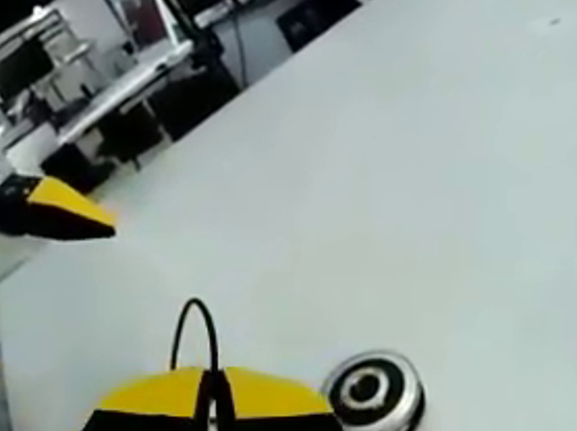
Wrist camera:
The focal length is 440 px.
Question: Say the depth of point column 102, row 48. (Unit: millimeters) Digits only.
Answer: 4142

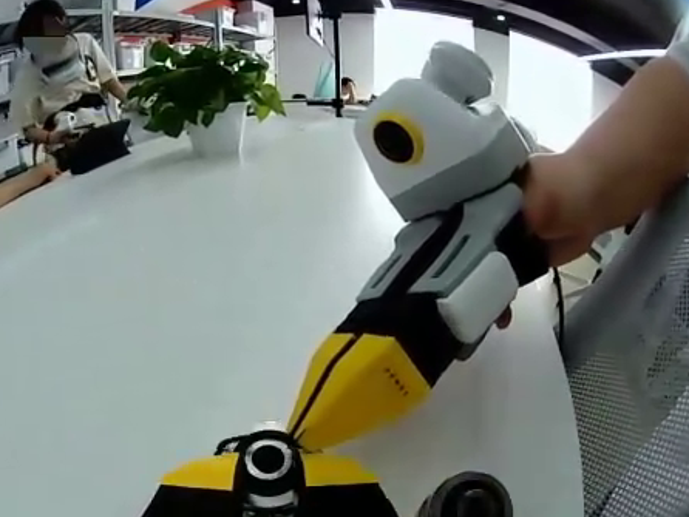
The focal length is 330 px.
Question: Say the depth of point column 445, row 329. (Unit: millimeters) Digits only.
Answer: 109

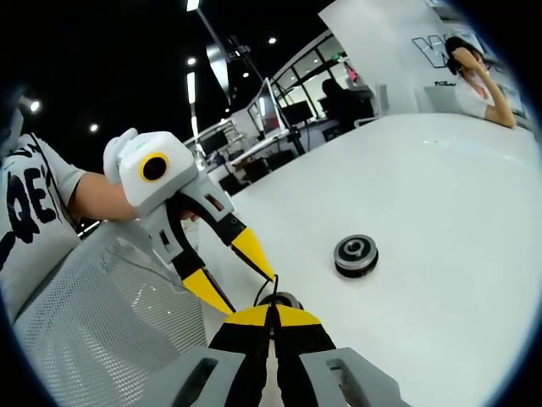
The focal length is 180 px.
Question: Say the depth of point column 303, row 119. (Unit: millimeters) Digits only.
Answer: 2329

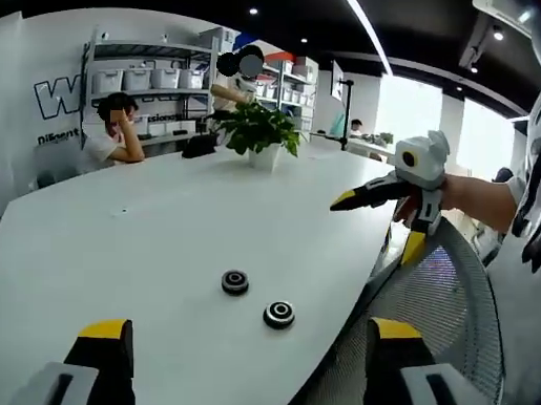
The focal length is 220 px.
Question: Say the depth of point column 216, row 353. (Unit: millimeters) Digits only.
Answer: 224

